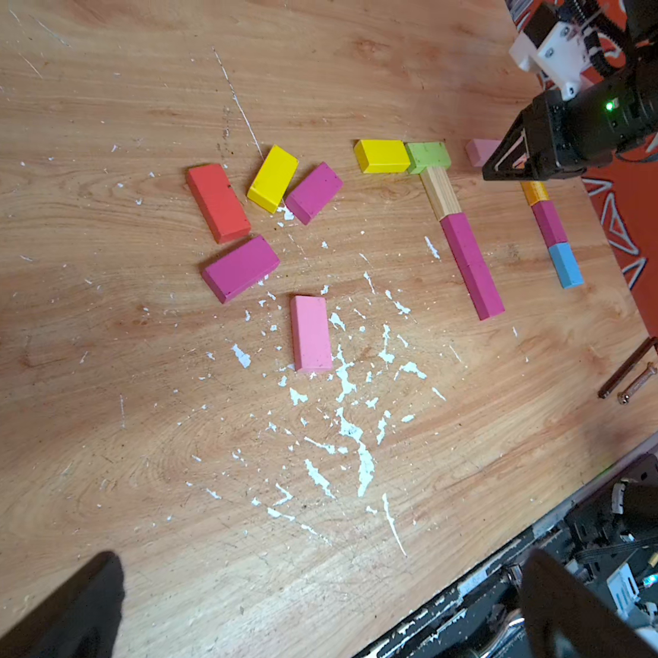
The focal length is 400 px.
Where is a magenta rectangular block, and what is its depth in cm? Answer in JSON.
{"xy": [250, 263], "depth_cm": 33.0}
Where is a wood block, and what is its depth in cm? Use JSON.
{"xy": [210, 186], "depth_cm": 33.2}
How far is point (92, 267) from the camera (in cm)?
29.0
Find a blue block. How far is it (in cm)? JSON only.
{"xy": [562, 253], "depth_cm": 53.6}
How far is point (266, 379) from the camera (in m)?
0.32
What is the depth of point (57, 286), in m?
0.28
